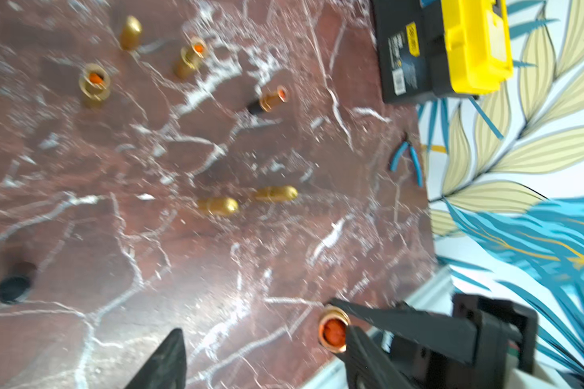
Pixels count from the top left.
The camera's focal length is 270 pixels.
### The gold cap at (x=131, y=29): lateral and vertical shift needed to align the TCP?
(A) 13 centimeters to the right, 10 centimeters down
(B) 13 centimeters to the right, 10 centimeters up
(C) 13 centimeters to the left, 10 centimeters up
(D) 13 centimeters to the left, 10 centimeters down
(C) 13 centimeters to the left, 10 centimeters up

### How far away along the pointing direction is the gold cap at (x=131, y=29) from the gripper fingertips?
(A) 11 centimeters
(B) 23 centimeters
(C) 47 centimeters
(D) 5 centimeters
(B) 23 centimeters

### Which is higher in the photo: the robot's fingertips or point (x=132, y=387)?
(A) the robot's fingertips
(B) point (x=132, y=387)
(A) the robot's fingertips

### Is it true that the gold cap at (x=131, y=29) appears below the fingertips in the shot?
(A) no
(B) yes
(A) no

